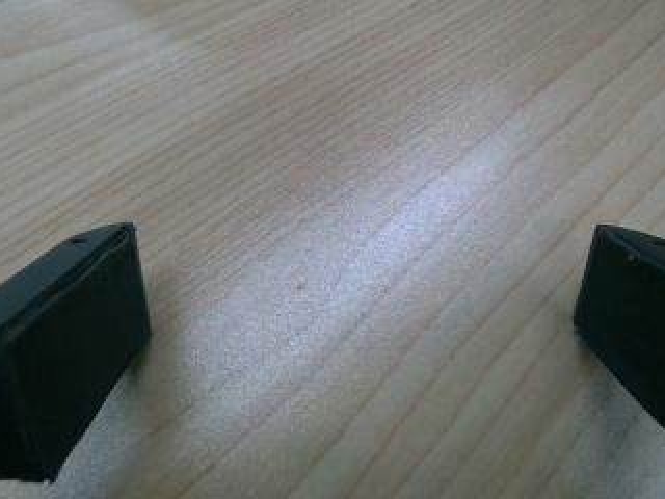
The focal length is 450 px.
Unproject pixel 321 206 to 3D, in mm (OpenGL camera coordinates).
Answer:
(-3, 10, -108)

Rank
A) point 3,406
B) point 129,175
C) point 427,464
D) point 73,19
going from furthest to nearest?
point 73,19, point 129,175, point 427,464, point 3,406

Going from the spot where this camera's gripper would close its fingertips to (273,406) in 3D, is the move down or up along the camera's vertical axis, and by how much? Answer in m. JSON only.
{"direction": "down", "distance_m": 0.029}

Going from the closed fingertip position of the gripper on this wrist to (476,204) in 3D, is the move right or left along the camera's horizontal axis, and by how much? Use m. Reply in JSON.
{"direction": "right", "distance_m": 0.025}

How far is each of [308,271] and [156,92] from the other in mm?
66

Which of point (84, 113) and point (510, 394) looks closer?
point (510, 394)

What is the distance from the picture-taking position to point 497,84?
0.405 feet

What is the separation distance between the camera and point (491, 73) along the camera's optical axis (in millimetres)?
125

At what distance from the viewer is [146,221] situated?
0.11 metres

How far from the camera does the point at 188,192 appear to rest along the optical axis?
109mm

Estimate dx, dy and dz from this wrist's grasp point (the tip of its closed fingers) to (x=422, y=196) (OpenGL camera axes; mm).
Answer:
(12, 15, 2)

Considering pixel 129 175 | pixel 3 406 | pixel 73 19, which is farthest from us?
pixel 73 19

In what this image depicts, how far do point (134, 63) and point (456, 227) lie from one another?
0.321 feet

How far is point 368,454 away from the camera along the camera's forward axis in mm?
87

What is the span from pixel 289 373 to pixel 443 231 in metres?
0.05

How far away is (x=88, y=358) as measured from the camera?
6.9cm

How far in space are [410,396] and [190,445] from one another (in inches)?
1.75

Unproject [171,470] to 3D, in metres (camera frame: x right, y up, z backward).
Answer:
(-0.031, -0.042, -0.085)

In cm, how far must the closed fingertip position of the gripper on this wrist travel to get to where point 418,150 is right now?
3.0

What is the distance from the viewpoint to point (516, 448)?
8.8 cm

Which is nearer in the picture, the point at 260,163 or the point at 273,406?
the point at 273,406

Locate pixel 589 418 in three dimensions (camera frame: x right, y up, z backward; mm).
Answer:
(52, -34, -90)

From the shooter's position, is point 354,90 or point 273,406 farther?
point 354,90

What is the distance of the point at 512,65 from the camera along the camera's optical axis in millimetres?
126

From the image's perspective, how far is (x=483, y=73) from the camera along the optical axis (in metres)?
0.12

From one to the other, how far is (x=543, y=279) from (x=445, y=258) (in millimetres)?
22

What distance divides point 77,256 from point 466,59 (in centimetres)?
11.1
